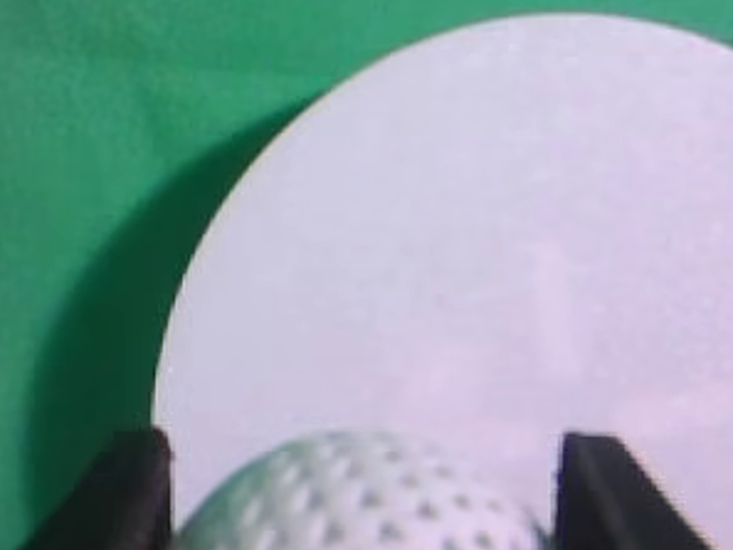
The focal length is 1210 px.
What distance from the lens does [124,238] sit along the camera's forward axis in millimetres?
192

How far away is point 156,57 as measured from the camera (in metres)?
0.193

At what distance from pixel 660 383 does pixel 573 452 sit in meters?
0.071

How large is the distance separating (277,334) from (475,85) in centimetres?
4.7

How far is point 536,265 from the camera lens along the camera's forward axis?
7.13 inches

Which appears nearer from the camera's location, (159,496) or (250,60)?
(159,496)

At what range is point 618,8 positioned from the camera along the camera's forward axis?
7.51 inches

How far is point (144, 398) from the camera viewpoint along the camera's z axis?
19.1 cm

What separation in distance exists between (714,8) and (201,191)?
8.6 centimetres

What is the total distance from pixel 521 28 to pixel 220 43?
48 mm

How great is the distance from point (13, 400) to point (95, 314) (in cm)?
1.8

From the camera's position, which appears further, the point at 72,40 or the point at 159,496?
the point at 72,40

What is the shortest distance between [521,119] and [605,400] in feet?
0.143

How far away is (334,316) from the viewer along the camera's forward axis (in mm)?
179

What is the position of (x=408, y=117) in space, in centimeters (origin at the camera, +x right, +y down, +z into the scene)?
(0.6, -2.3, 17.9)

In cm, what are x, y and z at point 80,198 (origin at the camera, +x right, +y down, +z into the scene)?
(-4.6, -1.2, 19.2)

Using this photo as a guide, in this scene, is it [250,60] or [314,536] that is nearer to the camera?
[314,536]

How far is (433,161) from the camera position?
0.179 metres

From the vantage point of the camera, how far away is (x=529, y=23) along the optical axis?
179 millimetres

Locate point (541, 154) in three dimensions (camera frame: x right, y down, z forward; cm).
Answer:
(2.6, -1.8, 18.0)

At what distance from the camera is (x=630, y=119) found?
0.181 m
